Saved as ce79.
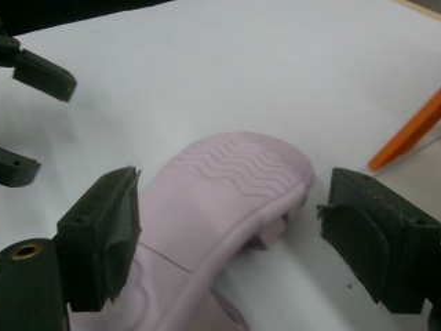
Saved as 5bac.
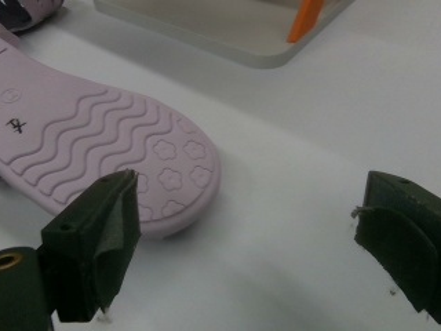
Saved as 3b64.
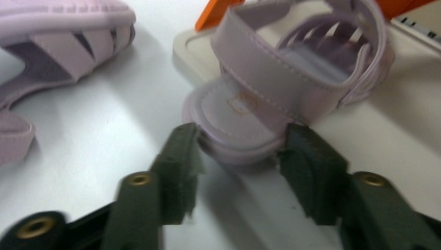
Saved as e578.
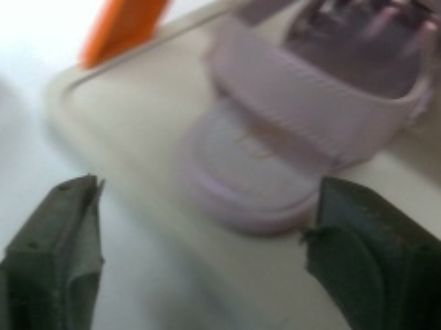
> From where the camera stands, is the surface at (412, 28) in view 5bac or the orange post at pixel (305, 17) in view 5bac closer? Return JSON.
{"estimate": "orange post at pixel (305, 17) in view 5bac"}
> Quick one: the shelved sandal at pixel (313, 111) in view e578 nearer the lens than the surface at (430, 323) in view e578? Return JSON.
{"estimate": false}
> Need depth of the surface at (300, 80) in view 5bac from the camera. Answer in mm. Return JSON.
{"estimate_mm": 233}
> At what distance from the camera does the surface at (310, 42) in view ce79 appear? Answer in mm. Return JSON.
{"estimate_mm": 332}
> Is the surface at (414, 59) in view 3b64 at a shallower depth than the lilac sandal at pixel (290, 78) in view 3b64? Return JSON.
{"estimate": false}
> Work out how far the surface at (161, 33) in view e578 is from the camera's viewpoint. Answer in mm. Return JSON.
{"estimate_mm": 209}
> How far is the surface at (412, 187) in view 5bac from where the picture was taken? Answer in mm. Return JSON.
{"estimate_mm": 82}
